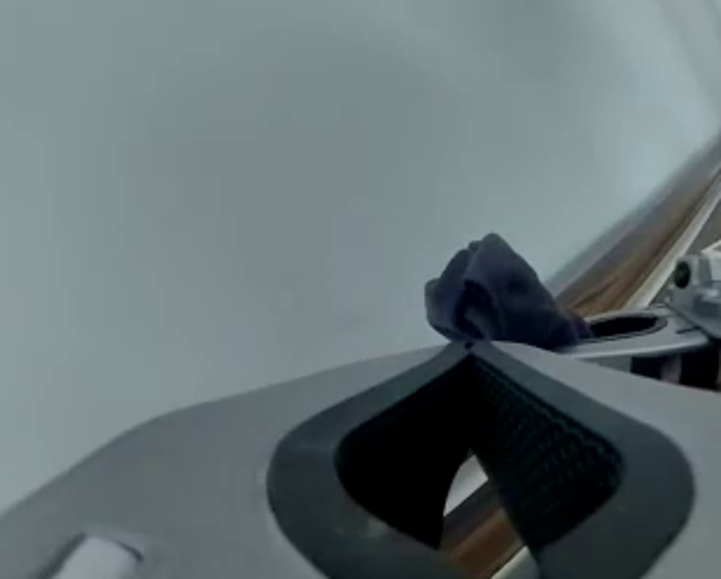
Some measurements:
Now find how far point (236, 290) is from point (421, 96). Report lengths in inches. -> 9.4
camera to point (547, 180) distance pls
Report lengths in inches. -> 16.0
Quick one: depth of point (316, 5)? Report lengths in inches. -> 9.5
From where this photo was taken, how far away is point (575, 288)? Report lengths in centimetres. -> 46.3
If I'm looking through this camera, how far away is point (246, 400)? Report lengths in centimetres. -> 9.3
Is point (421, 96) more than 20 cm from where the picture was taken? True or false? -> true
